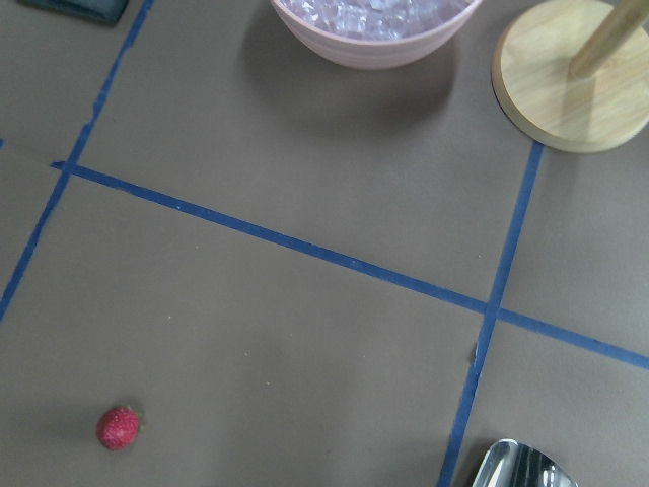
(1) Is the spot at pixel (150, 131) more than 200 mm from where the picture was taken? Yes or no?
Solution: yes
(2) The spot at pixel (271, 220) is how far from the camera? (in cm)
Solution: about 42.0 cm
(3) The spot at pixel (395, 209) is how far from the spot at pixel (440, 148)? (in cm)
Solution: about 7.1 cm
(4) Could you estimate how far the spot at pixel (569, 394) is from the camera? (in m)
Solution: about 0.381 m
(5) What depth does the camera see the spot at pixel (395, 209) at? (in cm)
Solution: about 41.8 cm
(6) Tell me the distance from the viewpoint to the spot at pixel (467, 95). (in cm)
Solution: about 43.8 cm
